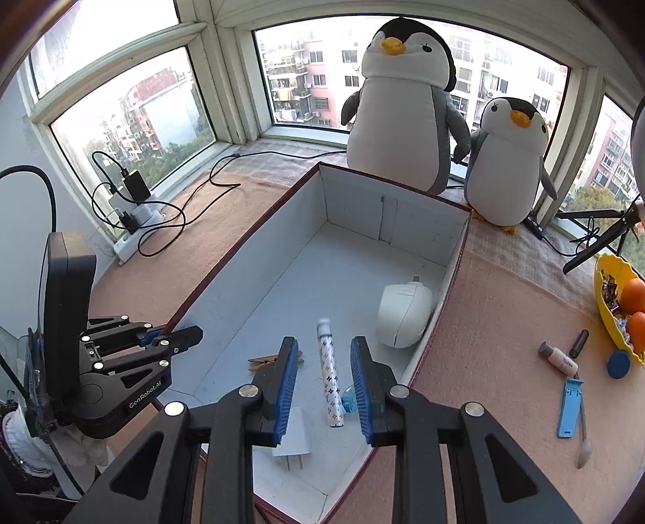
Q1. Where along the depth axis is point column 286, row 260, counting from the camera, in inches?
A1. 12.3

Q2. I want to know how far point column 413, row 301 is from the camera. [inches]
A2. 8.6

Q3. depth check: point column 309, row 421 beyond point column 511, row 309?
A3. no

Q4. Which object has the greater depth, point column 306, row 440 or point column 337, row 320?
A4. point column 337, row 320

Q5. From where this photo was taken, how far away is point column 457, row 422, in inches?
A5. 2.4

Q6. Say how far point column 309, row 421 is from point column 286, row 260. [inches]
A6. 7.5

